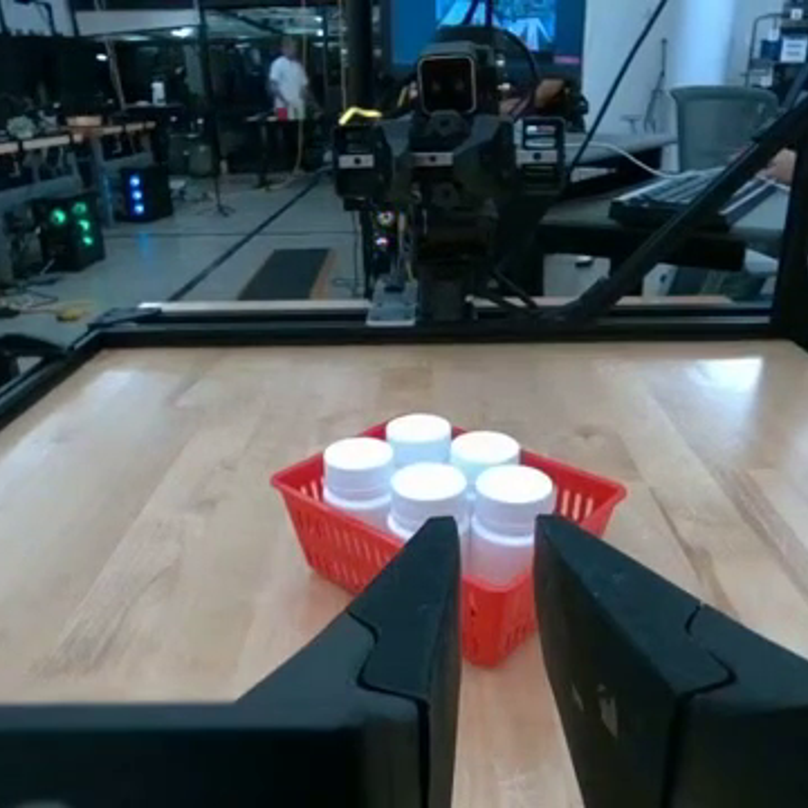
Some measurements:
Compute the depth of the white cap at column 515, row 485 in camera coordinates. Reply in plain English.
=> From the look of it, the white cap at column 515, row 485 is 34.1 cm from the camera.
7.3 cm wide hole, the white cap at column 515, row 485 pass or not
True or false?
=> true
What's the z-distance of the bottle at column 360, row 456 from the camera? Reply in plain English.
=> The bottle at column 360, row 456 sits 37.2 cm from the camera.
